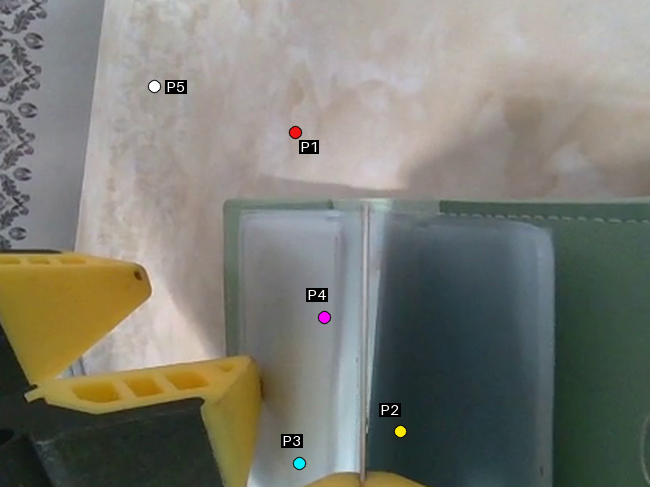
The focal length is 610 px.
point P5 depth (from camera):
34.5 cm
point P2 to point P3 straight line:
4.6 cm
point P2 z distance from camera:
12.3 cm
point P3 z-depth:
15.8 cm
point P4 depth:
14.8 cm
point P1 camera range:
19.2 cm
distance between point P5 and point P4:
24.3 cm
